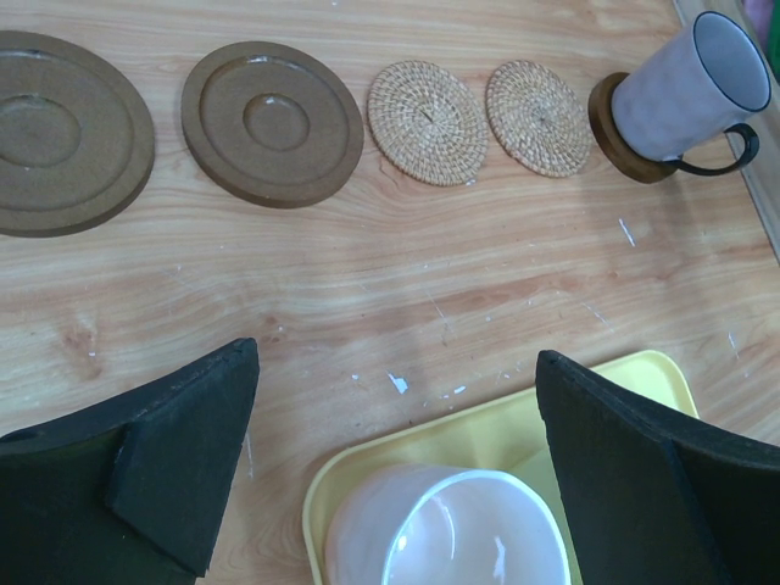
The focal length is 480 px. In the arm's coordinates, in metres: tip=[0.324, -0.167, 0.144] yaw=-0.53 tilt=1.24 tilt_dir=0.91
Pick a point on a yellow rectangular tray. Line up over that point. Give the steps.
Yellow rectangular tray: at (500, 433)
Spot straight below the gripper: (307, 401)
Error right in the picture ≈ 0.126 m
Error up in the picture ≈ -0.011 m
Picture right, in the arm's axes = (cos(yaw), sin(yaw)) = (cos(-0.53), sin(-0.53)) = (0.863, -0.506)
Picture up, in the arm's axes = (-sin(yaw), cos(yaw)) = (0.506, 0.863)
Move = error right × picture right + error up × picture up = 0.126 × (0.863, -0.506) + (-0.011) × (0.506, 0.863) = (0.103, -0.073) m
Goal = tip + move = (0.324, -0.167) + (0.103, -0.073) = (0.427, -0.240) m
Distance to move = √(0.103² + (-0.073)²) = 0.126 m
Lined up before moving (within 0.02 m)? 0.126 ≥ 0.02, so no
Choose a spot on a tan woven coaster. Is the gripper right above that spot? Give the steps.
Tan woven coaster: at (427, 118)
Spot straight below the gripper: (307, 401)
Error right in the picture ≈ 0.066 m
Error up in the picture ≈ 0.204 m
Picture right, in the arm's axes = (cos(yaw), sin(yaw)) = (cos(-0.53), sin(-0.53)) = (0.863, -0.506)
Picture up, in the arm's axes = (-sin(yaw), cos(yaw)) = (0.506, 0.863)
Move = error right × picture right + error up × picture up = 0.066 × (0.863, -0.506) + 0.204 × (0.506, 0.863) = (0.160, 0.143) m
Goal = tip + move = (0.324, -0.167) + (0.160, 0.143) = (0.484, -0.024) m
Distance to move = √(0.160² + 0.143²) = 0.215 m
Lined up (within 0.02 m)? 0.215 ≥ 0.02, so no
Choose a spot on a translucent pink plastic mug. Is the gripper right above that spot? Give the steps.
Translucent pink plastic mug: at (697, 90)
Spot straight below the gripper: (307, 401)
Error right in the picture ≈ 0.254 m
Error up in the picture ≈ 0.238 m
Picture right, in the arm's axes = (cos(yaw), sin(yaw)) = (cos(-0.53), sin(-0.53)) = (0.863, -0.506)
Picture up, in the arm's axes = (-sin(yaw), cos(yaw)) = (0.506, 0.863)
Move = error right × picture right + error up × picture up = 0.254 × (0.863, -0.506) + 0.238 × (0.506, 0.863) = (0.340, 0.077) m
Goal = tip + move = (0.324, -0.167) + (0.340, 0.077) = (0.664, -0.090) m
Distance to move = √(0.340² + 0.077²) = 0.349 m
Lined up (within 0.02 m)? 0.349 ≥ 0.02, so no
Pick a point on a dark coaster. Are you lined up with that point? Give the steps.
Dark coaster: at (272, 122)
Spot straight below the gripper: (307, 401)
Error right in the picture ≈ -0.040 m
Error up in the picture ≈ 0.165 m
Picture right, in the arm's axes = (cos(yaw), sin(yaw)) = (cos(-0.53), sin(-0.53)) = (0.863, -0.506)
Picture up, in the arm's axes = (-sin(yaw), cos(yaw)) = (0.506, 0.863)
Move = error right × picture right + error up × picture up = -0.040 × (0.863, -0.506) + 0.165 × (0.506, 0.863) = (0.049, 0.163) m
Goal = tip + move = (0.324, -0.167) + (0.049, 0.163) = (0.373, -0.004) m
Distance to move = √(0.049² + 0.163²) = 0.170 m
Lined up (within 0.02 m)? 0.170 ≥ 0.02, so no
